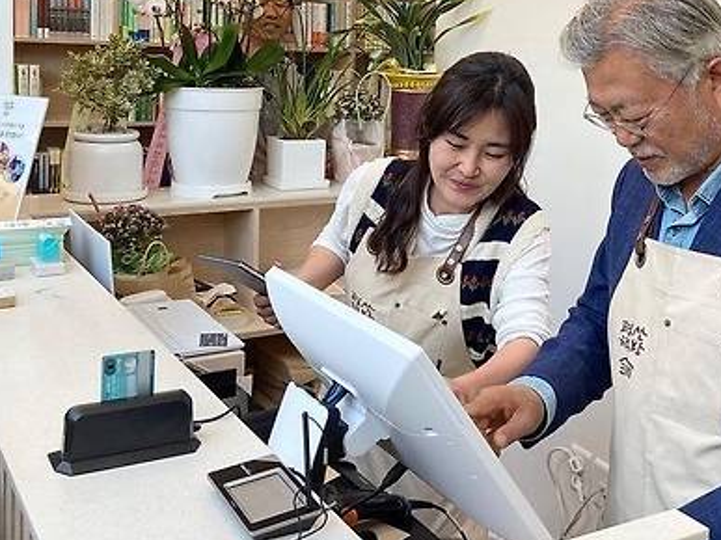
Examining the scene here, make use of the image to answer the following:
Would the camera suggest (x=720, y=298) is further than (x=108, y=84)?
No

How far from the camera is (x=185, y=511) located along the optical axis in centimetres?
110

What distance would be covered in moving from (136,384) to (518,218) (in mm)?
925

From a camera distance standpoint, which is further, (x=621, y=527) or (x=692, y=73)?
(x=692, y=73)

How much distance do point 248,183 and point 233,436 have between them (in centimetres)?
175

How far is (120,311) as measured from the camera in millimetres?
1779

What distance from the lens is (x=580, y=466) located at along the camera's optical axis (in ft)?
9.22

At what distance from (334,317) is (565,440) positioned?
189 cm

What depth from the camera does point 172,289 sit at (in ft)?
8.98

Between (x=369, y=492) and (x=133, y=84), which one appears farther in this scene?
(x=133, y=84)

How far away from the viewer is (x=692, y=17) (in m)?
1.27

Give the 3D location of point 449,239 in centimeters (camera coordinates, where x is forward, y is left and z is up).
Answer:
(200, -17, 6)

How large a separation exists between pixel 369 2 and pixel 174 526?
2.54m

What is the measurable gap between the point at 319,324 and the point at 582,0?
179cm

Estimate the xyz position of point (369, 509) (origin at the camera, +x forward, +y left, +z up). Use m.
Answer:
(1.38, -0.01, -0.31)

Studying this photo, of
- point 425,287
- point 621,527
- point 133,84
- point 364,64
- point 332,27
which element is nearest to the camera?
point 621,527

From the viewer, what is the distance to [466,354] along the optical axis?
2.02 m

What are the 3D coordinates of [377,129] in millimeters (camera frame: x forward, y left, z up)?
(3130, -50, 418)

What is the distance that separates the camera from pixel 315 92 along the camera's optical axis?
304 centimetres

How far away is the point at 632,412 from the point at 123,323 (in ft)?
2.65

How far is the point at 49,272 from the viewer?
198cm

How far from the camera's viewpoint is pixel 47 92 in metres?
5.09

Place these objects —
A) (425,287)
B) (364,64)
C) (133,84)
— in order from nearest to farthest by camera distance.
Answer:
(425,287), (133,84), (364,64)
